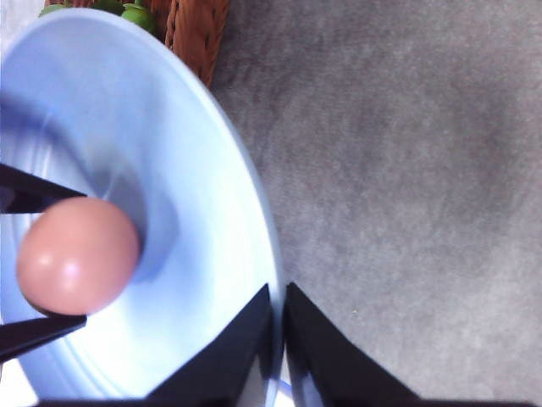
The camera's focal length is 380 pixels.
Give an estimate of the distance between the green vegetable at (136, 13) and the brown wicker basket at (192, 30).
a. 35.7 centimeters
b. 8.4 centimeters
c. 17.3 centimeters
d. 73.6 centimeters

b

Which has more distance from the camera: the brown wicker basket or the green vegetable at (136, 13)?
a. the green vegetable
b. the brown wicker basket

a

